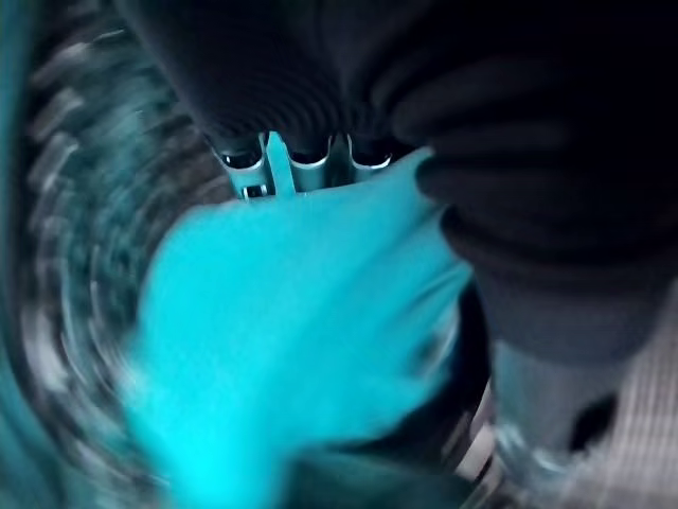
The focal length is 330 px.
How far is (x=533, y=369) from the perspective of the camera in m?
0.070

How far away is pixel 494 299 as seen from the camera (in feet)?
0.207

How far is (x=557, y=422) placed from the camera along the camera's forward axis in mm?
77

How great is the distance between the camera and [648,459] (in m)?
0.099

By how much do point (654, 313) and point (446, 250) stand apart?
0.044m

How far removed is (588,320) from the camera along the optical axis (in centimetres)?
5.5

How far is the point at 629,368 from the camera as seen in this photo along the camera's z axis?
69mm

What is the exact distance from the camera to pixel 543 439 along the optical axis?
0.083m

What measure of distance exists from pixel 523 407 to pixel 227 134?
0.303 feet

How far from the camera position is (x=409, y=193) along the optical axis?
0.272 ft

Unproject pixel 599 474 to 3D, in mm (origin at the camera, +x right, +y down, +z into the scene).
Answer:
(66, 52, 86)

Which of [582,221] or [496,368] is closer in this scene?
[582,221]

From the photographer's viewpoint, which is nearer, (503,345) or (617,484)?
(503,345)

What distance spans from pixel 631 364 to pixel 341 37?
0.275ft

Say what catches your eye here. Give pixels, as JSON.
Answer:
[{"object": "dark teal perforated wall", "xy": [73, 211]}]

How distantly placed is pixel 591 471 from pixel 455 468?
35mm

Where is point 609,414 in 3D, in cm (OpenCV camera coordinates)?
(6.3, 3.3, 7.9)

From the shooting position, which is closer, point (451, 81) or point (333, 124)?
point (451, 81)
